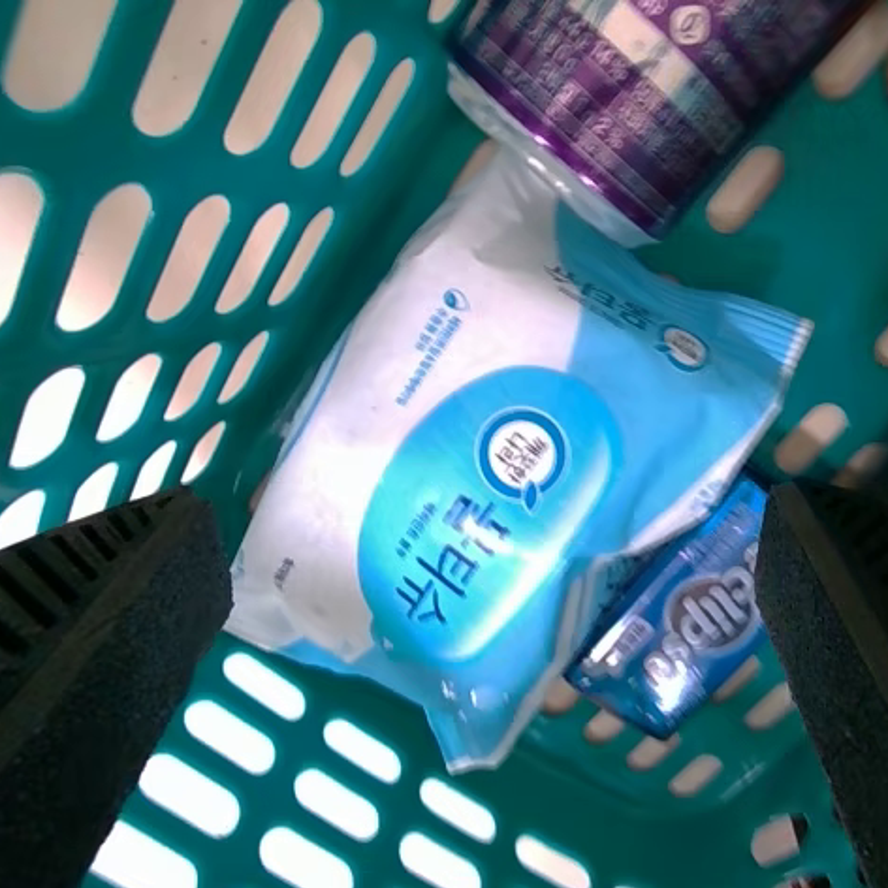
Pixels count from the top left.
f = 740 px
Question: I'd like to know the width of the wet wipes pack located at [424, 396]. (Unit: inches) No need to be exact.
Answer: 3 inches

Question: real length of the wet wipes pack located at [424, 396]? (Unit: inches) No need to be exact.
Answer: 5 inches

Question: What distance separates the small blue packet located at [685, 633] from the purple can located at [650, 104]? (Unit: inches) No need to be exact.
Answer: 5 inches

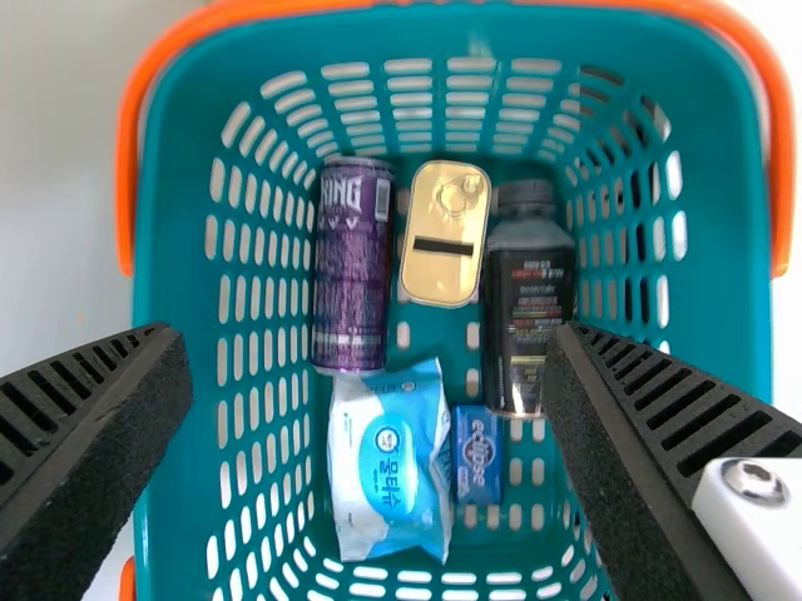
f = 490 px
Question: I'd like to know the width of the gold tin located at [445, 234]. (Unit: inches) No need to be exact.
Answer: 2 inches

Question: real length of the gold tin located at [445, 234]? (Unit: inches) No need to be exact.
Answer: 4 inches

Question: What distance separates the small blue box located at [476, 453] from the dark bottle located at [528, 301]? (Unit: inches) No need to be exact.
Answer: 5 inches

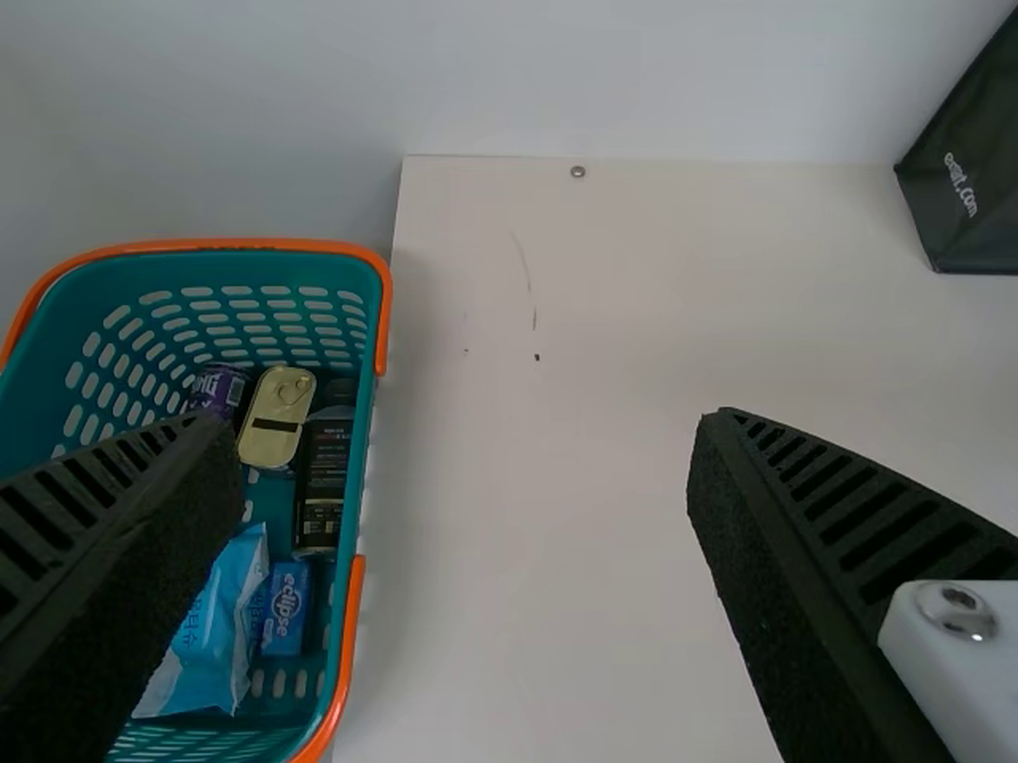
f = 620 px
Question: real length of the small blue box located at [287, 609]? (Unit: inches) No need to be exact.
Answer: 3 inches

